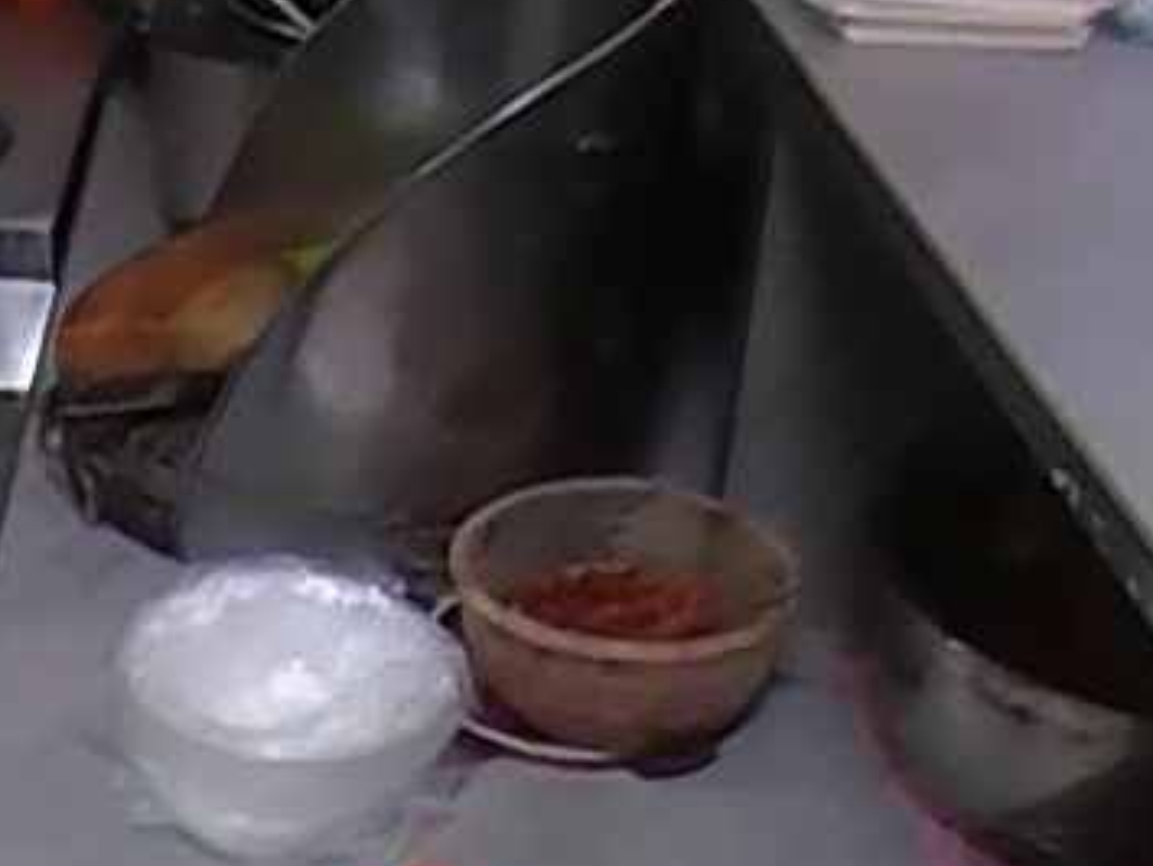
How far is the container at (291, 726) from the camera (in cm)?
89.0
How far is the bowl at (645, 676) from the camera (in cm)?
98.3
